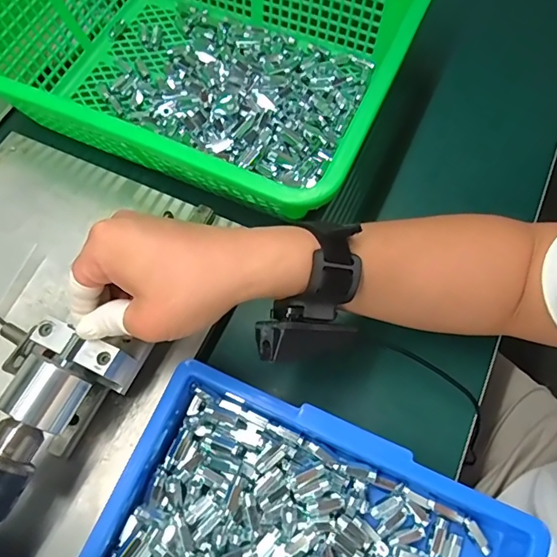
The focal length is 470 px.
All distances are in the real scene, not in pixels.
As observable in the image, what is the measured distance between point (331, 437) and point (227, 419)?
0.284ft

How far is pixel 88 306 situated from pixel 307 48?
0.40 metres

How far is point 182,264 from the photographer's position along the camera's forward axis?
27.3cm

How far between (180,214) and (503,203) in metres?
1.13

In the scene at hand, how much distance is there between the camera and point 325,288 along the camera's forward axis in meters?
0.30

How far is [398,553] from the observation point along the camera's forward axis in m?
0.34

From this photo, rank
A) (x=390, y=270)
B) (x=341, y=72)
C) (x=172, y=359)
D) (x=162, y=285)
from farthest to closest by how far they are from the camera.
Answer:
(x=341, y=72) → (x=172, y=359) → (x=390, y=270) → (x=162, y=285)

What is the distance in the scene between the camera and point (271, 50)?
1.794 feet

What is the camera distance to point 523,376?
597 millimetres

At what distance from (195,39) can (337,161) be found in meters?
0.32

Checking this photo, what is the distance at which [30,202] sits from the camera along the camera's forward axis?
0.47m

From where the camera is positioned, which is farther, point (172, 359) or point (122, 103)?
point (122, 103)

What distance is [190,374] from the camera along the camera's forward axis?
374mm

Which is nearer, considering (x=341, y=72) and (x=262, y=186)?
(x=262, y=186)

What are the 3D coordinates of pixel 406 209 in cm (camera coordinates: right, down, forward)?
(35.9, -19.3, 130.8)

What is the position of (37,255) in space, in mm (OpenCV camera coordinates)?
(-219, -21, 439)

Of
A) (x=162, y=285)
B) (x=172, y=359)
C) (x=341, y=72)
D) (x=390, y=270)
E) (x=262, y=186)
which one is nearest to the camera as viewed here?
(x=162, y=285)

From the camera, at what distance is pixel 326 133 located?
0.50 meters

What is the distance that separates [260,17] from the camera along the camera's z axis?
563mm

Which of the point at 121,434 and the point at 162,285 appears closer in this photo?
the point at 162,285

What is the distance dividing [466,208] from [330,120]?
36.77 inches

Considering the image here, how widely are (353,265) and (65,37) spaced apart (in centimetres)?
45.5

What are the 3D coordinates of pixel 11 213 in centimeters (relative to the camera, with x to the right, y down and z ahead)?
(-25.4, -6.2, 45.9)
